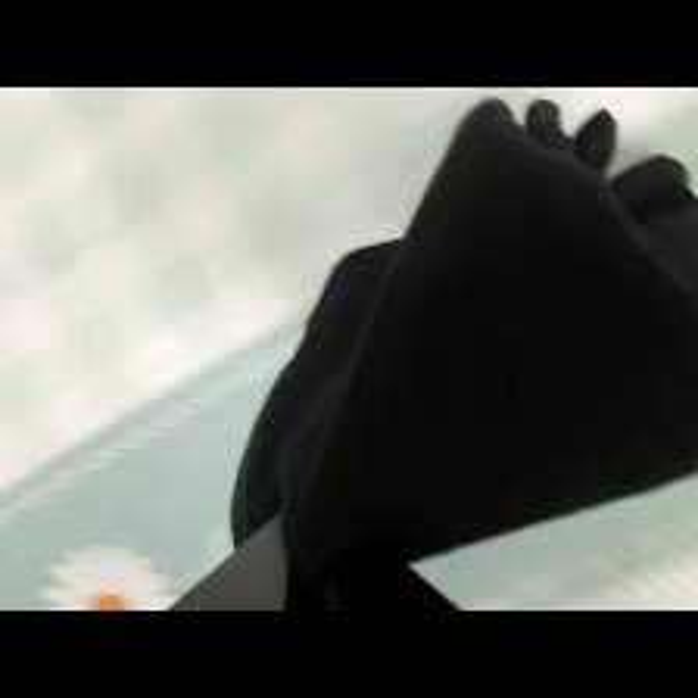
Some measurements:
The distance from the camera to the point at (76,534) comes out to 21.8 inches.
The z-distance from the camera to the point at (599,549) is 17.7 inches.
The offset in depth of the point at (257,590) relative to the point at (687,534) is -11.7 inches.
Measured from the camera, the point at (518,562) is 18.3 inches away.
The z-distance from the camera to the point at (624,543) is 17.6 inches.
